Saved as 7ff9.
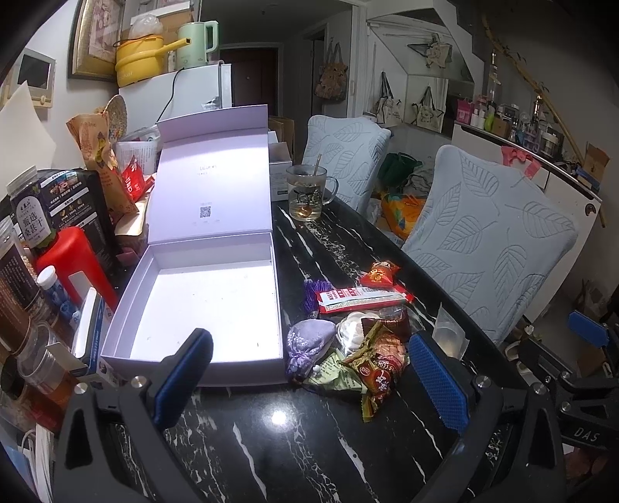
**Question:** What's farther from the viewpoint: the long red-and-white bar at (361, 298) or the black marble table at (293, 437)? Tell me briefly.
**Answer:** The long red-and-white bar is further.

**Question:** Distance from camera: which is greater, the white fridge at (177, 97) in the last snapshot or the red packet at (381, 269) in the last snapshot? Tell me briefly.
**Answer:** The white fridge is deeper.

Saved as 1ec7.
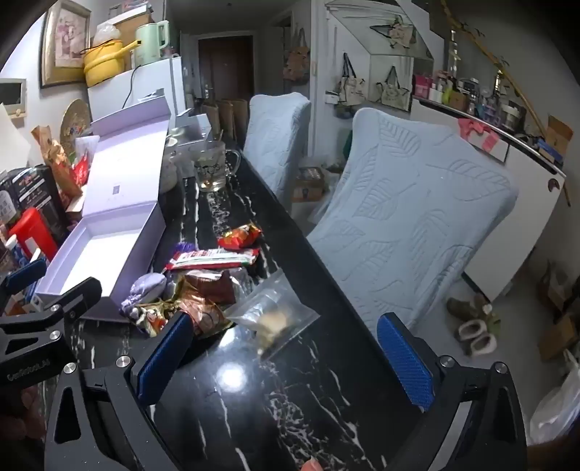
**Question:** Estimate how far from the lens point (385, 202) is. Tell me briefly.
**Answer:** Its depth is about 47.0cm.

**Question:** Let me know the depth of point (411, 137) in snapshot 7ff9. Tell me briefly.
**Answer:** Roughly 198.4cm.

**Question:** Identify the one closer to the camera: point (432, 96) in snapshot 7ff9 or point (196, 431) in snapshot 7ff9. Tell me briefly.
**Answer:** Pretty sure it's point (196, 431) in snapshot 7ff9.

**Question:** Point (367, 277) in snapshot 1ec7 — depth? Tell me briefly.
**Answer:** It's about 49.8cm away.

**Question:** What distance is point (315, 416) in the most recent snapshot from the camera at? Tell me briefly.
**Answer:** It's about 17.5cm away.

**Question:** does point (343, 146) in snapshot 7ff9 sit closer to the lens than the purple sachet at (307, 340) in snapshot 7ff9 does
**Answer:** no

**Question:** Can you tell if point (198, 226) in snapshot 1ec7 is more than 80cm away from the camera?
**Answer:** no

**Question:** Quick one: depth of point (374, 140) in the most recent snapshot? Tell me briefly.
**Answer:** Point (374, 140) in the most recent snapshot sits about 47.9cm away.

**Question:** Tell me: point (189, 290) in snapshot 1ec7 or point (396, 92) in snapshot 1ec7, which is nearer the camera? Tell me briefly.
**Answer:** That's point (189, 290) in snapshot 1ec7.

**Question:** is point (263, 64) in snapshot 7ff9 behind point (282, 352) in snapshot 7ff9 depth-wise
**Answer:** yes

